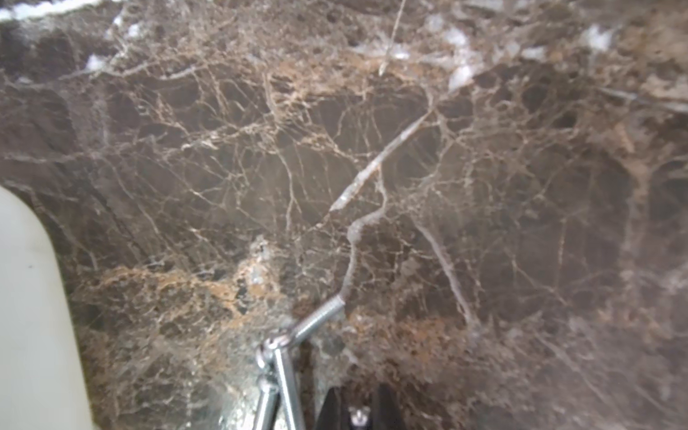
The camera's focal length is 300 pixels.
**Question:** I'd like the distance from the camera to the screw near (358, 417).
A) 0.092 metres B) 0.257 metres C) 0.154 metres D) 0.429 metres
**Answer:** A)

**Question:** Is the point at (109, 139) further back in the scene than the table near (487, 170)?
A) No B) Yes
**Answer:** B)

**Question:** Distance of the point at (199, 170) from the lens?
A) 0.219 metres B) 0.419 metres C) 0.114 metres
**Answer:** C)

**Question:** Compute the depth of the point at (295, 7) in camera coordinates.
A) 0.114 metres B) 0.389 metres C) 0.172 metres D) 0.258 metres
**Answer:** A)

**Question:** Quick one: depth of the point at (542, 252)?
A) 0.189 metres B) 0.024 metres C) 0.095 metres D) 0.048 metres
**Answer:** C)

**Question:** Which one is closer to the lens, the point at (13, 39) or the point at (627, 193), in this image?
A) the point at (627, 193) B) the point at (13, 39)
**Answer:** A)

